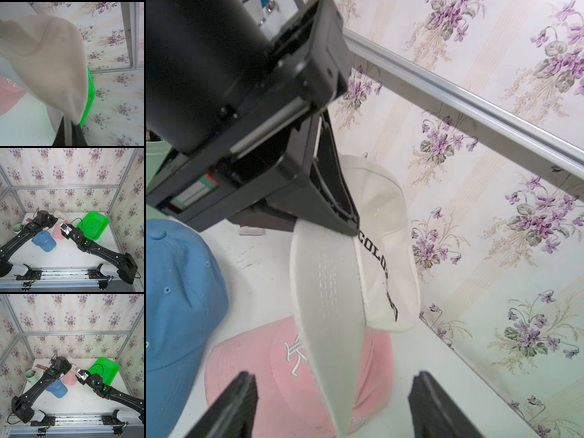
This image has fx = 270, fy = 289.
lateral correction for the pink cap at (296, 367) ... 4.2 cm to the left
